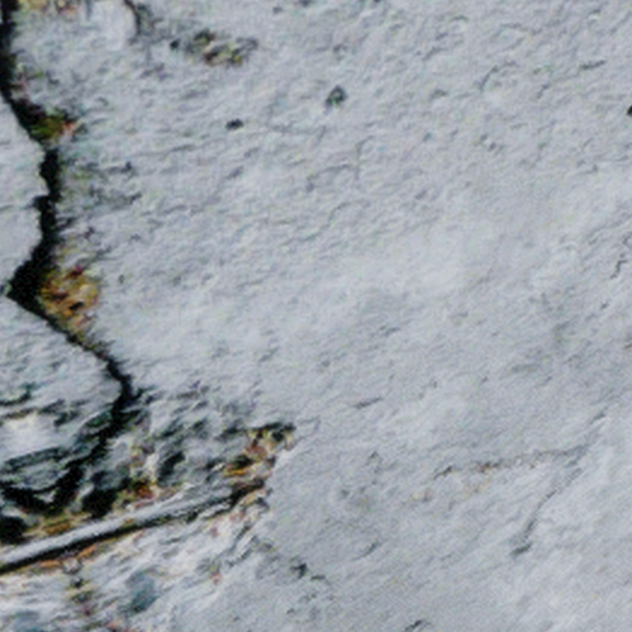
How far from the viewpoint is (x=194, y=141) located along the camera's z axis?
4.35 feet

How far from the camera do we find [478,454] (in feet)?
7.06

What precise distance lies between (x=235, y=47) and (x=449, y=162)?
0.52 meters

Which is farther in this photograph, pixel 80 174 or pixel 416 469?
pixel 416 469

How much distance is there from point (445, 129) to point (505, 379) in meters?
0.78

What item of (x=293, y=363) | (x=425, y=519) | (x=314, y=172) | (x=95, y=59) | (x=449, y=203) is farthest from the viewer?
(x=425, y=519)

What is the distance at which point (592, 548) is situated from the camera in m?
2.68

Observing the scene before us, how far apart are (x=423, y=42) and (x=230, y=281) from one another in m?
0.59

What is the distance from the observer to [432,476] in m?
2.14

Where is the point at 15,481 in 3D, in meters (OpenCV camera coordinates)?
(-0.60, 0.32, 1.66)

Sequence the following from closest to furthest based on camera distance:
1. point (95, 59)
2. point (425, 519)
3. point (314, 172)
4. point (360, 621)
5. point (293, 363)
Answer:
1. point (95, 59)
2. point (314, 172)
3. point (293, 363)
4. point (425, 519)
5. point (360, 621)

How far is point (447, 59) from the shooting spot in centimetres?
139

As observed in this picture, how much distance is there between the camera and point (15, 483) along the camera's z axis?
5.45 feet

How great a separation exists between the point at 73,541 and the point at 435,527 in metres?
1.00

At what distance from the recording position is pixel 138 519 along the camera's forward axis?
1.85 metres

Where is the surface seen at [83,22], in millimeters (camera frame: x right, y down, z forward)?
(-355, -453, 1147)

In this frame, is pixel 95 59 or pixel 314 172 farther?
pixel 314 172

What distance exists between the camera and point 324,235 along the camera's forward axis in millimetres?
1539

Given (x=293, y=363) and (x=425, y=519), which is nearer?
(x=293, y=363)

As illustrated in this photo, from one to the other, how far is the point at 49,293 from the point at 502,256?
966 millimetres

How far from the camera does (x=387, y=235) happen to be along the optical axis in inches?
62.7

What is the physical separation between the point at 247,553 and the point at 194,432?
471 millimetres

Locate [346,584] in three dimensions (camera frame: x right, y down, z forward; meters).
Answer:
(0.09, 0.74, 2.29)
